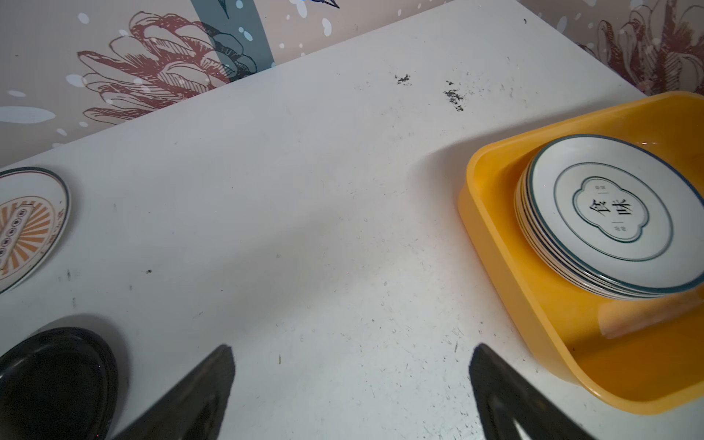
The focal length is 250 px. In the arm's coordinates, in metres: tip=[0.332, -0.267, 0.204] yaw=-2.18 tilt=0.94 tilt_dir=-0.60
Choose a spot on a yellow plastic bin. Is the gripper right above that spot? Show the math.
Yellow plastic bin: at (639, 365)
Going straight down, the gripper lands at: (350, 353)
Gap right in the image: about 0.265 m
Gap up in the image: about -0.011 m
Image right, in the arm's axes = (cos(yaw), sin(yaw)) = (cos(-2.18), sin(-2.18)) = (-0.572, -0.820)
Image up, in the arm's axes = (-sin(yaw), cos(yaw)) = (0.820, -0.572)
Move = gap right * image right + gap up * image up = 0.265 * (-0.572, -0.820) + (-0.011) * (0.820, -0.572) = (-0.161, -0.211) m
New position = tip + move = (0.332, -0.267) + (-0.161, -0.211) = (0.171, -0.478) m
Length of the move = sqrt((-0.161)^2 + (-0.211)^2) = 0.265 m
Lined up (within 0.02 m)? 0.265 >= 0.02, so no
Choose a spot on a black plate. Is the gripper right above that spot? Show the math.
Black plate: at (59, 369)
Going straight down, the gripper lands at: (350, 353)
Gap right in the image: about -0.297 m
Gap up in the image: about -0.012 m
Image right, in the arm's axes = (cos(yaw), sin(yaw)) = (cos(-2.18), sin(-2.18)) = (-0.572, -0.820)
Image up, in the arm's axes = (-sin(yaw), cos(yaw)) = (0.820, -0.572)
Move = gap right * image right + gap up * image up = -0.297 * (-0.572, -0.820) + (-0.012) * (0.820, -0.572) = (0.160, 0.250) m
New position = tip + move = (0.332, -0.267) + (0.160, 0.250) = (0.492, -0.017) m
Length of the move = sqrt(0.160^2 + 0.250^2) = 0.297 m
Lined up (within 0.02 m)? 0.297 >= 0.02, so no
